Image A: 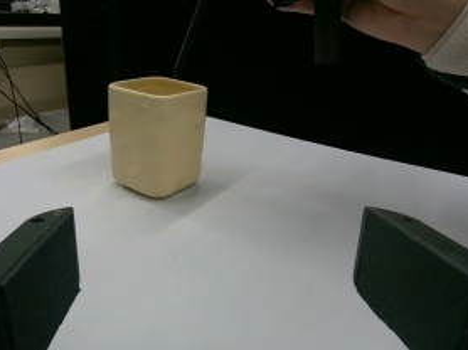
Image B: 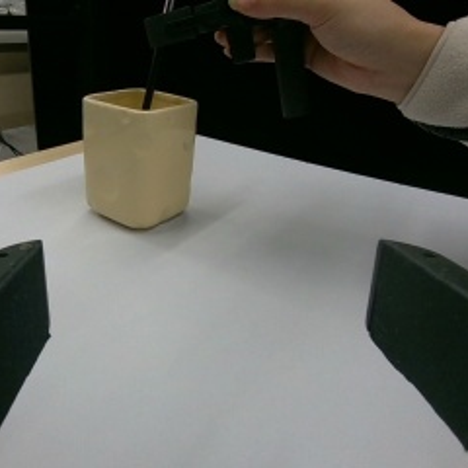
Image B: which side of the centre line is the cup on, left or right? left
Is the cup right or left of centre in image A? left
